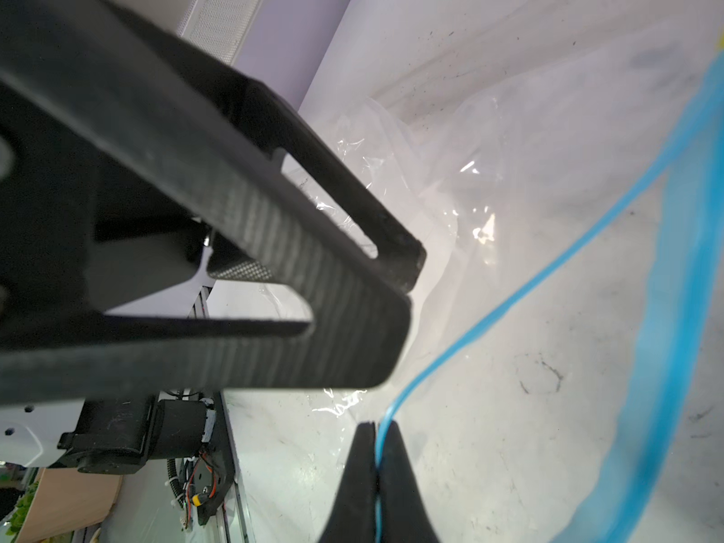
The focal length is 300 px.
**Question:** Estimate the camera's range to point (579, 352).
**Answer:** 14.7 centimetres

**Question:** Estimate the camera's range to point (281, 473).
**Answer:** 28.8 centimetres

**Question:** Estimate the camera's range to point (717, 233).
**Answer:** 12.2 centimetres

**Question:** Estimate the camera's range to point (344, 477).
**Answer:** 7.2 centimetres

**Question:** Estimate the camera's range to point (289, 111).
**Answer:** 10.0 centimetres

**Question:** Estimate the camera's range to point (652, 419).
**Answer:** 12.2 centimetres

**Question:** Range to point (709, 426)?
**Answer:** 11.1 centimetres

